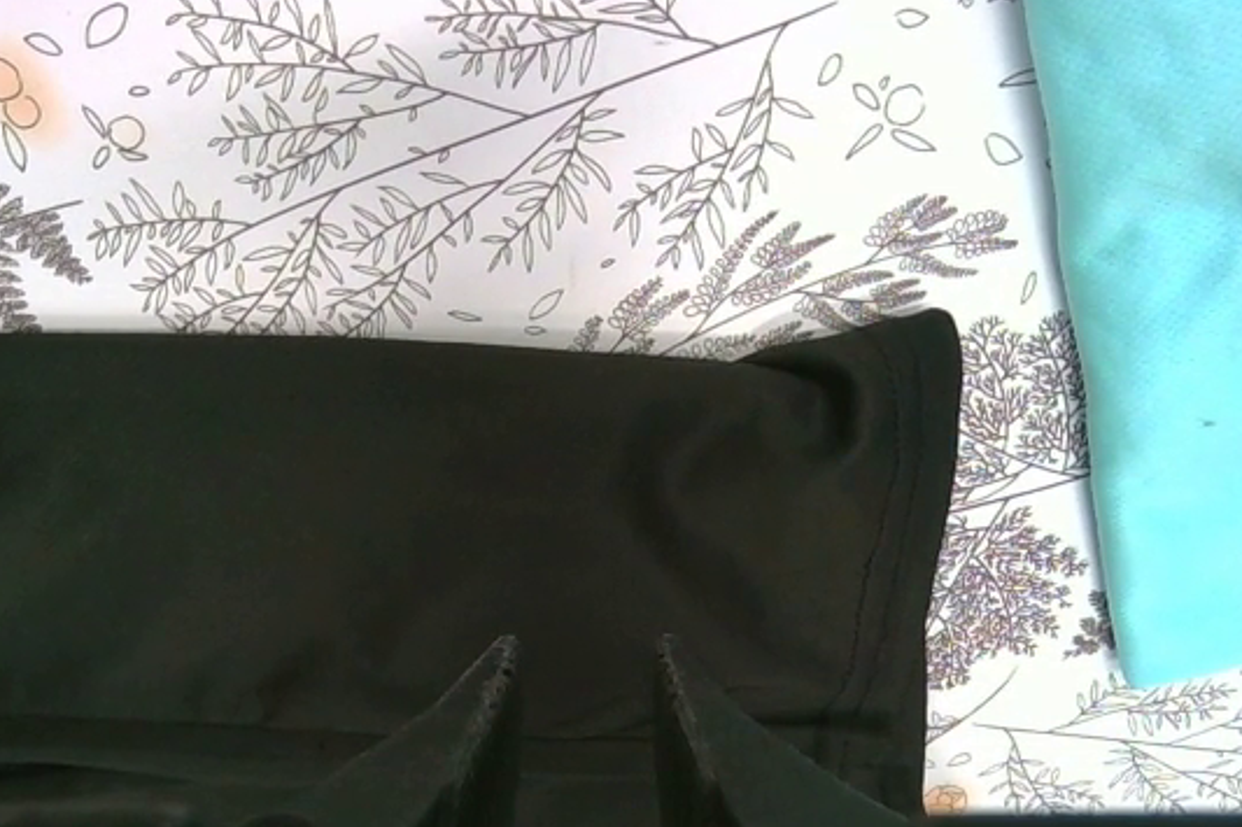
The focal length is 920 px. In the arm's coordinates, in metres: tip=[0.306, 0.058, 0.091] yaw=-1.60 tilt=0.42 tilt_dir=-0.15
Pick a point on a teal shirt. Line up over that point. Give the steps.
Teal shirt: at (1201, 320)
Spot straight below the gripper: (574, 477)
Gap right in the image: about 0.132 m
Gap up in the image: about 0.040 m
Image right, in the arm's axes = (cos(yaw), sin(yaw)) = (cos(-1.60), sin(-1.60)) = (-0.029, -1.000)
Image up, in the arm's axes = (-sin(yaw), cos(yaw)) = (1.000, -0.029)
Move = gap right * image right + gap up * image up = 0.132 * (-0.029, -1.000) + 0.040 * (1.000, -0.029) = (0.036, -0.133) m
New position = tip + move = (0.306, 0.058) + (0.036, -0.133) = (0.342, -0.075) m
Length of the move = sqrt(0.036^2 + (-0.133)^2) = 0.138 m
Lined up to begin with (within 0.02 m)? 0.138 >= 0.02, so no
